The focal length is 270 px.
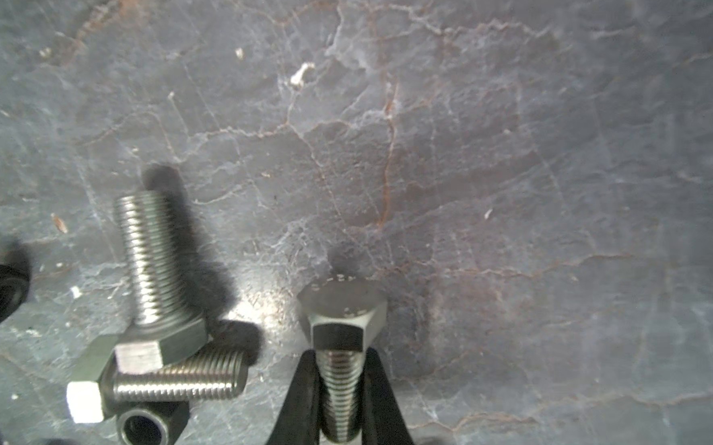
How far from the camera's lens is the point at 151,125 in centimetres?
8.5

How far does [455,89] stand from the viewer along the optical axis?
0.083m

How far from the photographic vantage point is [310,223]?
92 millimetres

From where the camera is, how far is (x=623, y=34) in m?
0.080

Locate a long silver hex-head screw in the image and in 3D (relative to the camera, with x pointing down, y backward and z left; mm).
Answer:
[340, 386], at (42, -75, 5)

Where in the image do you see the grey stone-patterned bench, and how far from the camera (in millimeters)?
(505, 152), 87 millimeters

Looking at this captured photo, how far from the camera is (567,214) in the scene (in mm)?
91

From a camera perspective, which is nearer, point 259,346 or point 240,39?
point 240,39

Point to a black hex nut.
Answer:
(148,427)

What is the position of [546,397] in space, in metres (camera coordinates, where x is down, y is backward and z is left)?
(0.060, -0.105, -0.069)

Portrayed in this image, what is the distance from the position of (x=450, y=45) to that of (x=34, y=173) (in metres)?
0.146

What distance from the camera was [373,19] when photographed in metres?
0.079

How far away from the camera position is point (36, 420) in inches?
4.34

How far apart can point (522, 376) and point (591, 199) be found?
62 mm

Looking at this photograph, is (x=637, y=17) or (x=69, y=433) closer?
(x=637, y=17)

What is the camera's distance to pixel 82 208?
0.299ft

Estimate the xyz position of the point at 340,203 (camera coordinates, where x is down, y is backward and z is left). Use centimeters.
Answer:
(-0.6, -9.0, 0.6)

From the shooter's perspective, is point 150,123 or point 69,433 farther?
point 69,433
